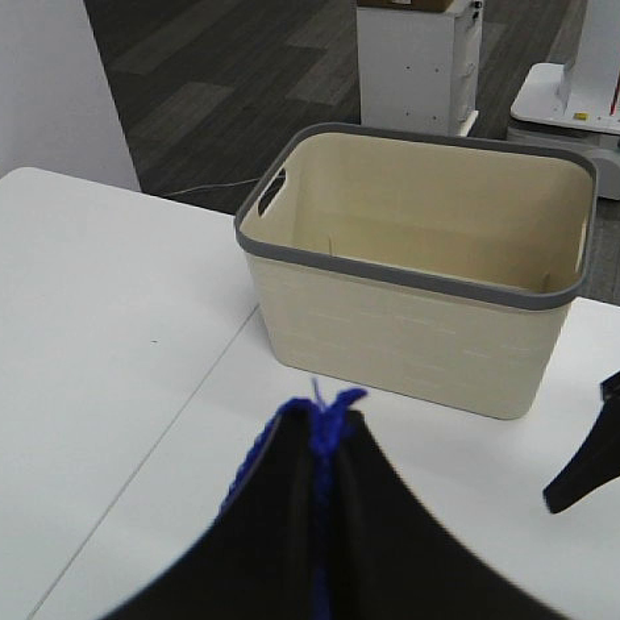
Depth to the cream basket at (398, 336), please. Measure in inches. That's 27.1 inches.
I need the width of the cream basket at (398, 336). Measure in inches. 14.0 inches wide.
